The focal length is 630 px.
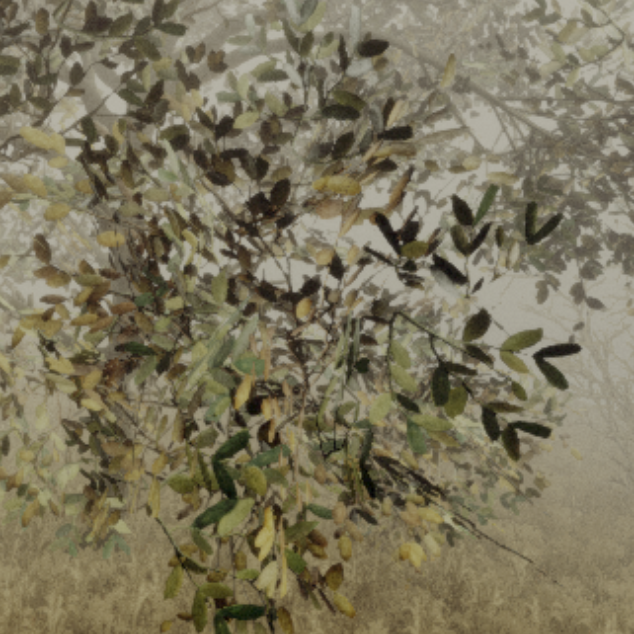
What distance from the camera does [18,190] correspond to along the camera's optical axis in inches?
111

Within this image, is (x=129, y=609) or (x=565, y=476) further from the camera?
(x=565, y=476)

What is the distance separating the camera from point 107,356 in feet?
27.0

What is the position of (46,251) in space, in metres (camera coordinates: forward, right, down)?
(3.36, -1.53, -0.37)

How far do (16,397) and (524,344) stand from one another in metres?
3.31

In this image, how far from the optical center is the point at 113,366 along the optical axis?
3.71 m

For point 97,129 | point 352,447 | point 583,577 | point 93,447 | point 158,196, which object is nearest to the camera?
point 352,447

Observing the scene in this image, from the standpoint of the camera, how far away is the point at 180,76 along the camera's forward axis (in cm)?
386

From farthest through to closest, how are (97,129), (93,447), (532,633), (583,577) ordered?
(583,577), (532,633), (93,447), (97,129)

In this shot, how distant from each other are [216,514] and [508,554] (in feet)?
29.2

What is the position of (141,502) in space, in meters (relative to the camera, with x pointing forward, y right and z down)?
(10.44, -2.92, 2.95)

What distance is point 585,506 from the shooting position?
15.6 m

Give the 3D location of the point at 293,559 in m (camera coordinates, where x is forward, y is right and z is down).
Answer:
(2.66, -0.12, 0.93)

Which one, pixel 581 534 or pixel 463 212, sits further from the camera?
pixel 581 534

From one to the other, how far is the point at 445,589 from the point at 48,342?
6.96 metres

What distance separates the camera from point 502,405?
10.7 feet

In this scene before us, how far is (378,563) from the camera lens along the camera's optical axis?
8714 millimetres

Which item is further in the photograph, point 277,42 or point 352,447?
point 277,42

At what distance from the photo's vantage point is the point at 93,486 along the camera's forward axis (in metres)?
4.82

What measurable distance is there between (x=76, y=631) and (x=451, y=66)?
6.68 metres

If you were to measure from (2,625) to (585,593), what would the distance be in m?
7.94

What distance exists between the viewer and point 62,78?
6979 mm

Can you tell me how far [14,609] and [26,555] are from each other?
218 cm
